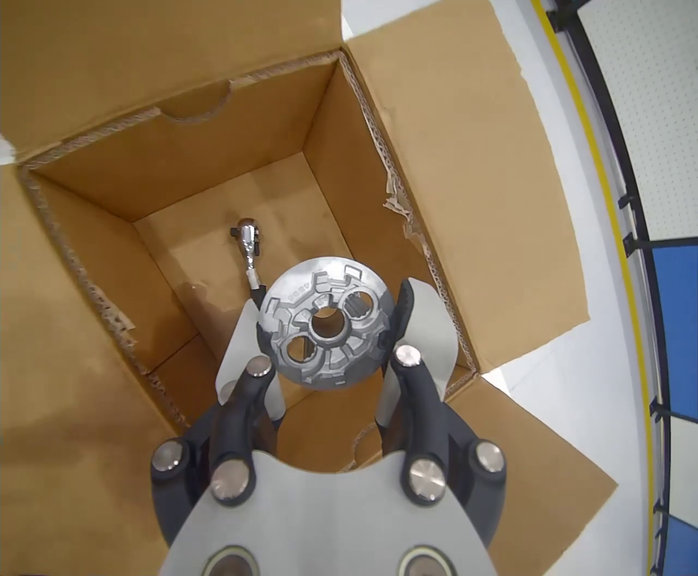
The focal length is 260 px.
How far does the camera sit from the cardboard box?
Answer: 164 mm.
Confirm or deny: the round grey metal disc at column 345, row 357 is wider than 120 mm.
Answer: No.
Depth estimate for the round grey metal disc at column 345, row 357, please.
Answer: 106 mm.
